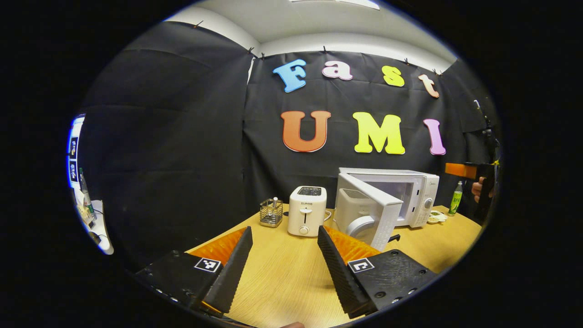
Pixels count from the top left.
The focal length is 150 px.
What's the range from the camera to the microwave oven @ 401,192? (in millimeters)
451 mm
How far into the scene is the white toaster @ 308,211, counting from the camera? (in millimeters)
410 mm
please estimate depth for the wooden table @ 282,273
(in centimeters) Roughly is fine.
25 cm
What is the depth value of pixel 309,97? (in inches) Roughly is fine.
34 in
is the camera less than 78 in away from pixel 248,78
yep
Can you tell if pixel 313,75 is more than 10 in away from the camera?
yep
